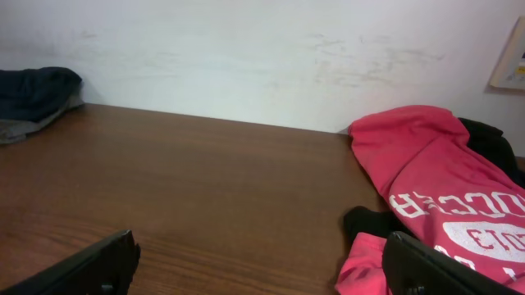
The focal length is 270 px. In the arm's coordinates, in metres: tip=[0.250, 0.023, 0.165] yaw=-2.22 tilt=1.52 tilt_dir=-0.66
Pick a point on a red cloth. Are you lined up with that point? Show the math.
Red cloth: at (453, 197)
Going straight down, the gripper lands: below the picture
Error right in the picture ≈ 0.281 m
Error up in the picture ≈ 0.232 m
Picture right, in the arm's axes = (cos(yaw), sin(yaw)) = (cos(-2.22), sin(-2.22)) = (-0.605, -0.797)
Picture up, in the arm's axes = (-sin(yaw), cos(yaw)) = (0.797, -0.605)
Move = error right × picture right + error up × picture up = 0.281 × (-0.605, -0.797) + 0.232 × (0.797, -0.605) = (0.015, -0.364) m
Goal = tip + move = (0.250, 0.023) + (0.015, -0.364) = (0.265, -0.341) m
Distance to move = √(0.015² + (-0.364)²) = 0.364 m
Lined up (within 0.02 m)? 0.364 ≥ 0.02, so no
